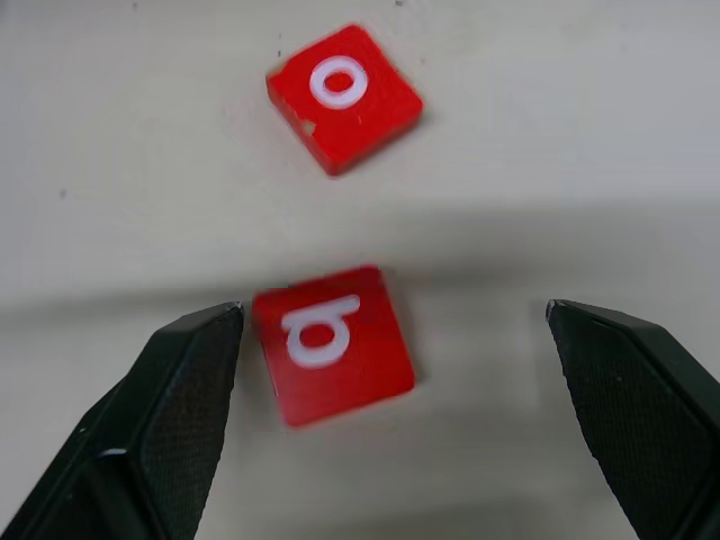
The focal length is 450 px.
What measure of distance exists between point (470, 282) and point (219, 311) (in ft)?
0.19

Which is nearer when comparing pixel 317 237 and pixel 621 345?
pixel 621 345

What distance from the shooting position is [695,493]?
0.197 feet

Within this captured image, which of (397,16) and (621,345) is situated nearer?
(621,345)

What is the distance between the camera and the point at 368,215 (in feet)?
0.35

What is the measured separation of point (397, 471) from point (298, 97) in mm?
89

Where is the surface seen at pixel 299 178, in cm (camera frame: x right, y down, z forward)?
(-1.3, -2.3, 10.9)

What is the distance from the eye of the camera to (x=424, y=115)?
0.379ft

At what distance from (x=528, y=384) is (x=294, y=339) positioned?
5.5 cm

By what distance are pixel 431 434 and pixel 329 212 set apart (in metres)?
0.06

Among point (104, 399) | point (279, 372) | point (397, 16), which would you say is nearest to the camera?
point (104, 399)

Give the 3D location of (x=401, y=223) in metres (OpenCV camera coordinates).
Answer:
(0.011, -0.011, 0.109)

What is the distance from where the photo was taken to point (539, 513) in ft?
0.31

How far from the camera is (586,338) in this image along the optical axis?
85 mm

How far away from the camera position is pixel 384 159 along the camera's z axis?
0.11 meters

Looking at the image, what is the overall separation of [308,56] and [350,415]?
0.09 metres

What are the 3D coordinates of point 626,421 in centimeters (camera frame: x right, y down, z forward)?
(4.6, 2.6, 7.4)

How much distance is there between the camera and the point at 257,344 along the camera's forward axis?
10.0cm

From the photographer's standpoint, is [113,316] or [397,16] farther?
[397,16]

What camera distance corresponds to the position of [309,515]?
0.09 meters

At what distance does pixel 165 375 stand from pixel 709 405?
77mm

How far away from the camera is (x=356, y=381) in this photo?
0.09m

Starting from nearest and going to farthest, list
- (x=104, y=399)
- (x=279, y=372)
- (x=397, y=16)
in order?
(x=104, y=399), (x=279, y=372), (x=397, y=16)
